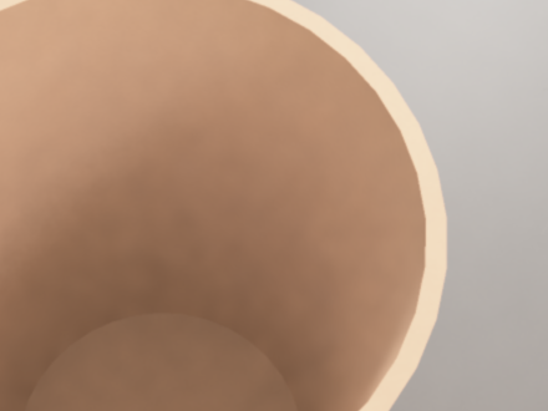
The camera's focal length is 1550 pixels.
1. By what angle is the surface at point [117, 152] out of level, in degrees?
82°
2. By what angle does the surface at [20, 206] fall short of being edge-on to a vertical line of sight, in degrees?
8°
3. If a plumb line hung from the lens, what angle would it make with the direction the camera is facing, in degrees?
27°
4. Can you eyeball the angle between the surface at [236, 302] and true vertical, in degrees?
8°
